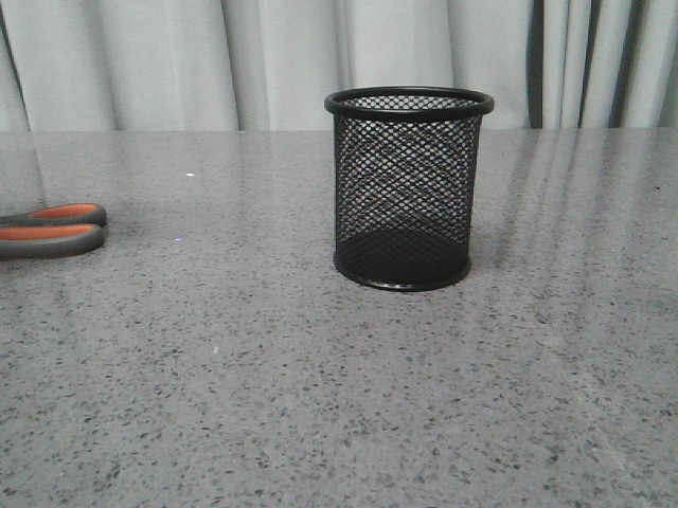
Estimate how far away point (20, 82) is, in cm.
65.5
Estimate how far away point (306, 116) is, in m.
0.67
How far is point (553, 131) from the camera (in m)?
0.69
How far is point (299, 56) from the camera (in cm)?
63.7
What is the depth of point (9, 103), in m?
0.66
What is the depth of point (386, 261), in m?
0.28
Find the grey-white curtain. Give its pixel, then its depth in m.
(88, 65), 0.640 m
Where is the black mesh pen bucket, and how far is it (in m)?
(406, 195), 0.260 m
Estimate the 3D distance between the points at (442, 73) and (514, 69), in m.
0.11
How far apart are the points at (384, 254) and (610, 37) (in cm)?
56.5
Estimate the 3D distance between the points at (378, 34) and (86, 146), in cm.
40.0
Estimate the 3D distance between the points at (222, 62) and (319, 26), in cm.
12.7
